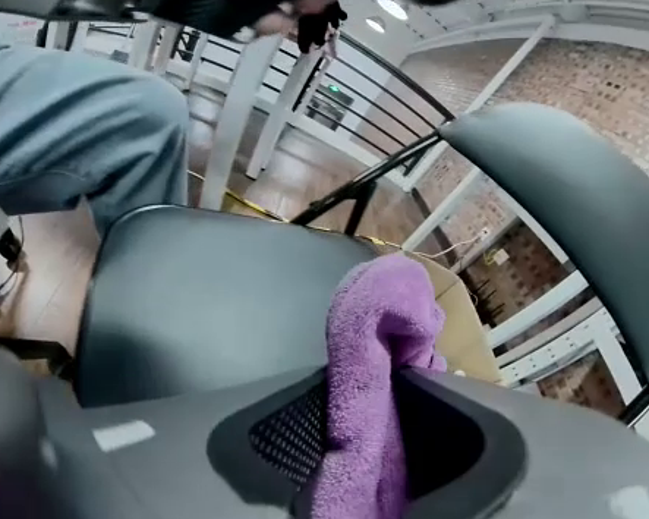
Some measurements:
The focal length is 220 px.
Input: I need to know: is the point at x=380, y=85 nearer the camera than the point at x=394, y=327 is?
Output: No
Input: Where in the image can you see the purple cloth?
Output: x=365, y=400
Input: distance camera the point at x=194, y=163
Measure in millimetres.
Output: Roughly 965 millimetres.
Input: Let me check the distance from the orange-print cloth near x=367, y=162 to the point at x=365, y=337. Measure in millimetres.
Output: I'd need a view that shows the orange-print cloth, and this one doesn't.
